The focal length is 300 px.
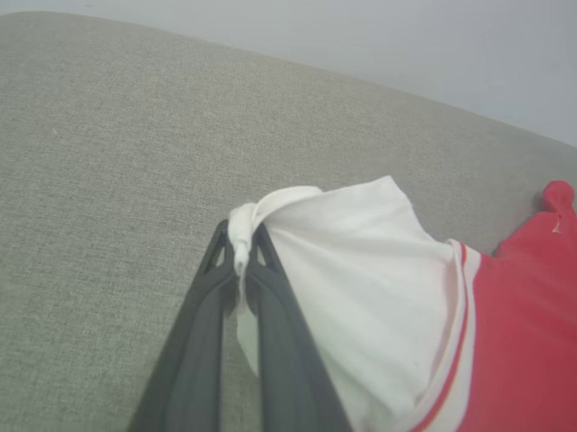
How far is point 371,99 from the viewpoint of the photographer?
377mm

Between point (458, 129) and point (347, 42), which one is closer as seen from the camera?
point (458, 129)

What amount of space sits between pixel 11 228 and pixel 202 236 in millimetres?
112

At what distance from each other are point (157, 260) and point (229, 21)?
1.777 ft

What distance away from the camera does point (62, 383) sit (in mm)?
124

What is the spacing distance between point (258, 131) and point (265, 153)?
0.100 feet

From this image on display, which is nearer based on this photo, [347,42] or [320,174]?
[320,174]

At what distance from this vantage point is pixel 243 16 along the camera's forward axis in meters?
0.527

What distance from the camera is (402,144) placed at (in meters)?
0.321

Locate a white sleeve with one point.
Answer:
[361,264]

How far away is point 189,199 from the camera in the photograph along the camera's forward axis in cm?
19.7

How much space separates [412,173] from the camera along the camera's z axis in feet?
0.957

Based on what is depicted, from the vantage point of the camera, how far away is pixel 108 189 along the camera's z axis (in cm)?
18.3

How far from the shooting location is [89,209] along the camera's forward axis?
0.561 ft

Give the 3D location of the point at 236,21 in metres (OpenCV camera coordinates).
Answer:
(-0.098, -0.371, 0.533)

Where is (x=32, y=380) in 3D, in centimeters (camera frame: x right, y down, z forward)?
(-11.8, 7.7, 12.0)

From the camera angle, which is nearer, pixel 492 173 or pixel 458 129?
pixel 492 173

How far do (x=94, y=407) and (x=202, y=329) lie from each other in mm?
113
